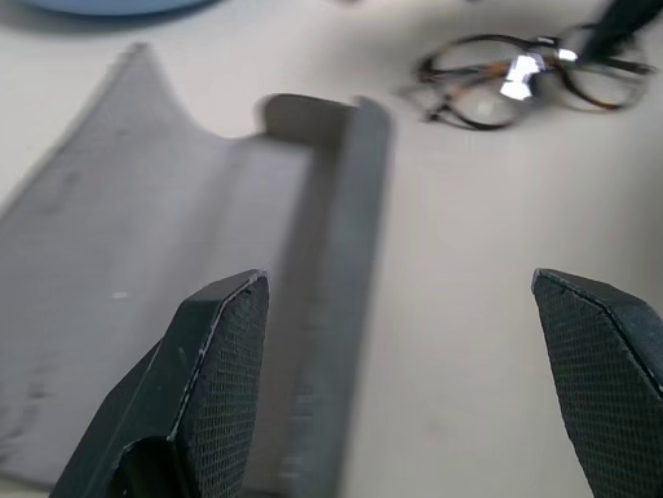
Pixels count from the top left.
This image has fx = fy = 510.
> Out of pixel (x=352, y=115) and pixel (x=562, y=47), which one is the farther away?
Pixel (x=562, y=47).
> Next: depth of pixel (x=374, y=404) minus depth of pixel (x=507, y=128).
Roughly -8.4 cm.
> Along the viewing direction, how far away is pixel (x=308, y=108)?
Roughly 20.7 cm.
